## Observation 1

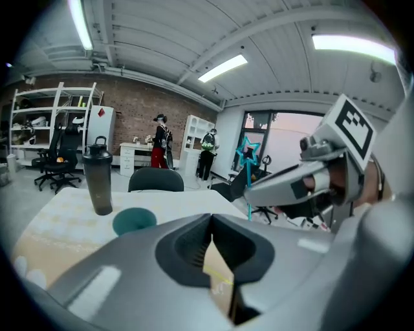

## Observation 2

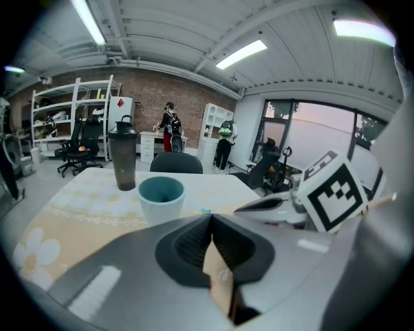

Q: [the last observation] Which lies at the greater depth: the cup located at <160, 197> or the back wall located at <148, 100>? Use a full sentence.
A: Comparing the back wall located at <148, 100> and the cup located at <160, 197>, the more distant object is the back wall.
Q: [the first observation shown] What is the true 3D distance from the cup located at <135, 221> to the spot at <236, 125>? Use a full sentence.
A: The estimated distance from the spot at <236, 125> to the cup located at <135, 221> is 3.50 meters.
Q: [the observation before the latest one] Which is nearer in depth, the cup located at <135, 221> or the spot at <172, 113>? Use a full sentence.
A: Between the cup located at <135, 221> and the spot at <172, 113>, the one that comes first in depth is the cup located at <135, 221>.
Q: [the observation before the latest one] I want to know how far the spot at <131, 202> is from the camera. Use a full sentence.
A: The scene depth at the spot at <131, 202> is 0.30 meters.
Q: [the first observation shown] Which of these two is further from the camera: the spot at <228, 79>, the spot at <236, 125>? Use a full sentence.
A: For the spot at <228, 79> versus the spot at <236, 125>, the deeper object is the spot at <236, 125>.
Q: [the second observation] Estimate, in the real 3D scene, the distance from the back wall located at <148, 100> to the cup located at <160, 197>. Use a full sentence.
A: The cup located at <160, 197> lies at a distance from the back wall located at <148, 100> of about 3.13 meters.
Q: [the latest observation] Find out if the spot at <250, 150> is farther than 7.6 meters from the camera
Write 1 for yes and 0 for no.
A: 0
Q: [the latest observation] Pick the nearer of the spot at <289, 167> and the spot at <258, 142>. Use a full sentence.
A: Weighing the spot at <289, 167> against the spot at <258, 142> for camera distance, the nearer is the spot at <289, 167>.
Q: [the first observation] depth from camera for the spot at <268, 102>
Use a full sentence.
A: From the lens, the spot at <268, 102> is about 2.22 meters away.
